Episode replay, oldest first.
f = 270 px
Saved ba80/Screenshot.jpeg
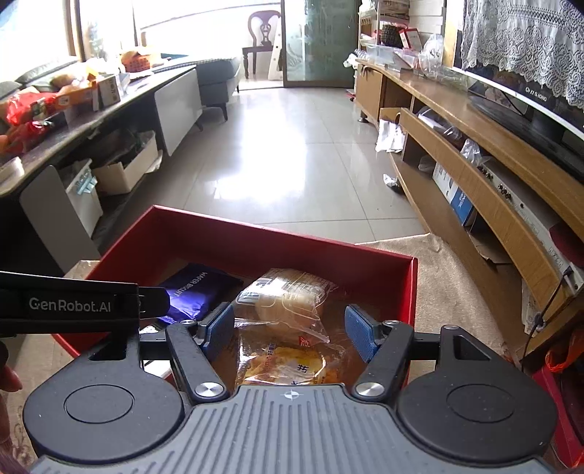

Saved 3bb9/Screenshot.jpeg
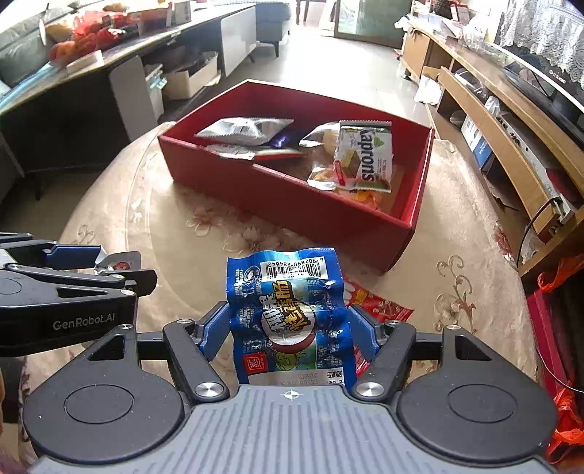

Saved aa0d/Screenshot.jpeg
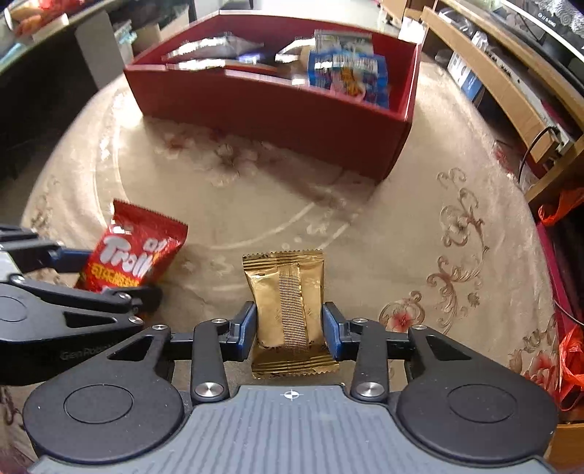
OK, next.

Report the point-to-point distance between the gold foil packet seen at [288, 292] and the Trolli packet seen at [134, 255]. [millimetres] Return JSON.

{"estimate_mm": 110}

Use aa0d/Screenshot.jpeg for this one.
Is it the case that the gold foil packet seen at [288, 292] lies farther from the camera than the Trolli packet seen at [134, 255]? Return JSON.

{"estimate": false}

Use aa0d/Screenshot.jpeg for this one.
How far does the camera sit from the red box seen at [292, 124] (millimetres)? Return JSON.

{"estimate_mm": 202}

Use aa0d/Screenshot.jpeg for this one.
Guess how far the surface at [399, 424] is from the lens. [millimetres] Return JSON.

{"estimate_mm": 45}

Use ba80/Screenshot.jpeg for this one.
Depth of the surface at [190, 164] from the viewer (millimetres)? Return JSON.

{"estimate_mm": 1075}

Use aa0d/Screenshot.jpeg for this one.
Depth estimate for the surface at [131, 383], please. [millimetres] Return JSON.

{"estimate_mm": 52}

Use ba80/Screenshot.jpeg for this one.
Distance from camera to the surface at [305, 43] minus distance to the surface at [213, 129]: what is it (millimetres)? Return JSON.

{"estimate_mm": 602}

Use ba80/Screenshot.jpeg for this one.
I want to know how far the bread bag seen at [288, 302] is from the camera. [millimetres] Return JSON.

{"estimate_mm": 194}

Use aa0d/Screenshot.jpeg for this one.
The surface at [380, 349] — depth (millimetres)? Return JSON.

{"estimate_mm": 76}

